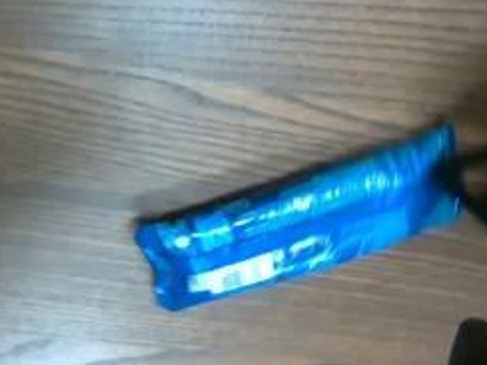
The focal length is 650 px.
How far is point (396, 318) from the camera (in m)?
0.410
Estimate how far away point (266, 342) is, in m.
0.399
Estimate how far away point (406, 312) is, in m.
0.411
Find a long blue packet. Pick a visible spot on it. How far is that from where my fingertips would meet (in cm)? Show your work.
Where the fingertips would meet: at (147, 356), depth ~ 9.5 cm
Long blue packet: at (298, 226), depth ~ 37.1 cm
Ahead = object depth - fingertip depth = 37.1 - 9.5 = 27.6 cm
Right of the fingertips ~ 8.4 cm
Down from the fingertips ~ 2.3 cm
Distance = sqrt(ahead**2 + right**2 + down**2) = sqrt(27.6**2 + 8.4**2 + 2.3**2) = 28.9 cm
